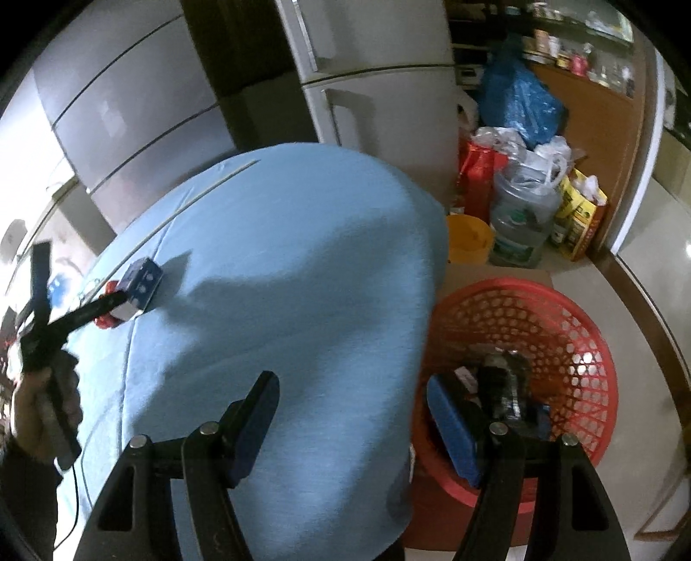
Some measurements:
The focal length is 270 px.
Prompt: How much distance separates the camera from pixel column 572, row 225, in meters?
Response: Around 0.773 meters.

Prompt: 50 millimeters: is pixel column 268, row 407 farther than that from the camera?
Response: Yes.

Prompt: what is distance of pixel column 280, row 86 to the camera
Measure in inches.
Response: Around 39.0 inches.

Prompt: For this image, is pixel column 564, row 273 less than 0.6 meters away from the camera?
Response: No.

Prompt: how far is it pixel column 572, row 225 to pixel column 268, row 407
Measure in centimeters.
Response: Around 122.1 centimeters.

